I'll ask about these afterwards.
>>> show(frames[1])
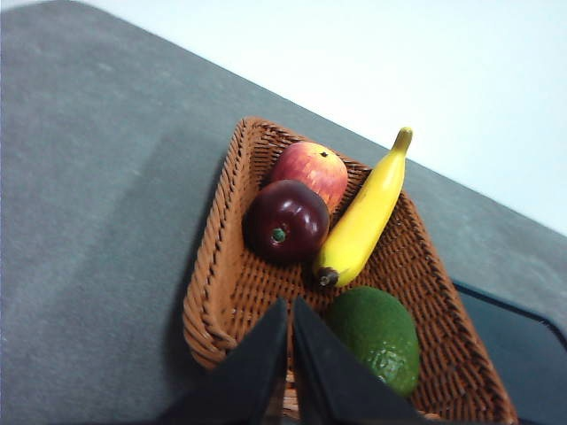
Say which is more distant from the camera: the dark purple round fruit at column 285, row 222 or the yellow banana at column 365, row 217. the yellow banana
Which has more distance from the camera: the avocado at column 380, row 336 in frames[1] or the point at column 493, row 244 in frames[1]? the point at column 493, row 244 in frames[1]
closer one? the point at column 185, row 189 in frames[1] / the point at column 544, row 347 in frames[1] the point at column 185, row 189 in frames[1]
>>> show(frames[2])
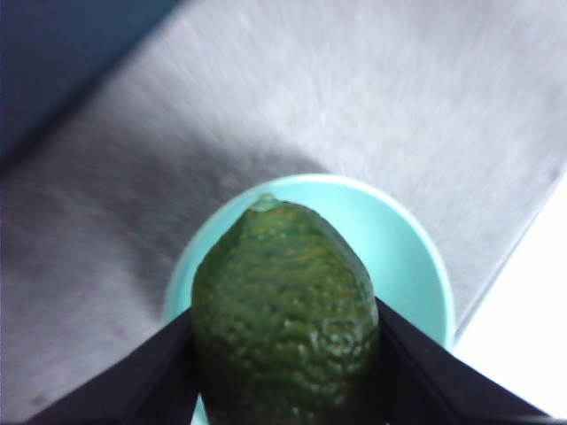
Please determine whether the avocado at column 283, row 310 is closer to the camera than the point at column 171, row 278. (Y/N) Y
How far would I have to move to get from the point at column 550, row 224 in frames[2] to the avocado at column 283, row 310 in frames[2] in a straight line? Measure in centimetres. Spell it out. twenty-five centimetres
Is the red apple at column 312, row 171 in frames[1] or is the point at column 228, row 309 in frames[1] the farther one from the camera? the red apple at column 312, row 171 in frames[1]
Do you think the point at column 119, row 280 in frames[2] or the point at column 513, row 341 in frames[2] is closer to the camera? the point at column 119, row 280 in frames[2]
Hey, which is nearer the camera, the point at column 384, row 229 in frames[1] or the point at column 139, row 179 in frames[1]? the point at column 139, row 179 in frames[1]
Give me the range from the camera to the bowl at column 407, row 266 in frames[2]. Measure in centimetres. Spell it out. nineteen centimetres
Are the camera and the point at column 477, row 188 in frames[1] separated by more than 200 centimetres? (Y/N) N
